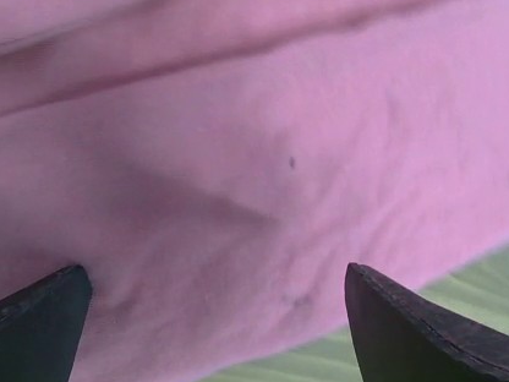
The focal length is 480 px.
sideways alignment to the cloth at pixel (244, 165): Right 0.4in.
the cloth at pixel (244, 165) approach depth from fingertips: 1.2in.
